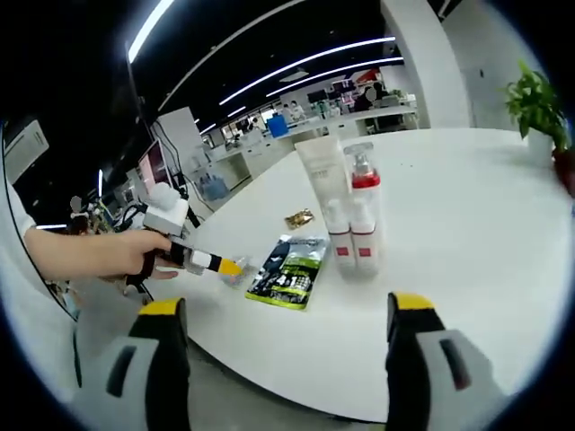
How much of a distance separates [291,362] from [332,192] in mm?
222

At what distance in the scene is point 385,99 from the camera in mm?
2657

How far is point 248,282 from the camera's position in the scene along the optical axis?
319mm

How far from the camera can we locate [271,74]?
394.4 cm

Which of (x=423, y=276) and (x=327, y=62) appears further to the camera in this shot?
(x=327, y=62)

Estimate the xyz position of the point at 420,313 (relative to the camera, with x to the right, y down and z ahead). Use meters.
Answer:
(0.067, 0.049, 0.066)

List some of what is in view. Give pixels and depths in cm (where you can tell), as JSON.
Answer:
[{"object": "red collar", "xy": [361, 180], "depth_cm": 21.4}, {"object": "potted plant", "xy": [538, 107]}, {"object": "tall white tube", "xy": [321, 171], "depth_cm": 23.8}]

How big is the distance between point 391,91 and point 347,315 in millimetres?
5749

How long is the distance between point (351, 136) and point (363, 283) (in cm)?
231.5

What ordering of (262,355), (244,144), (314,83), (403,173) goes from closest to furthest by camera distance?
1. (262,355)
2. (403,173)
3. (244,144)
4. (314,83)

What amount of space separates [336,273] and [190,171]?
453.8cm

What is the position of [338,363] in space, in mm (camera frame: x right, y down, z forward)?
(56, 160, 151)

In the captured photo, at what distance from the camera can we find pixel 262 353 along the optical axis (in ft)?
0.62

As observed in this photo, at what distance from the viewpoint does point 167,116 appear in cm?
356.0

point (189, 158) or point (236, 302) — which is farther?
point (189, 158)

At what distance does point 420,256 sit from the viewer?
0.22 m

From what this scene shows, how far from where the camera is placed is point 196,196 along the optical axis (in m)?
2.39

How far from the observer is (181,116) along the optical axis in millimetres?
3818
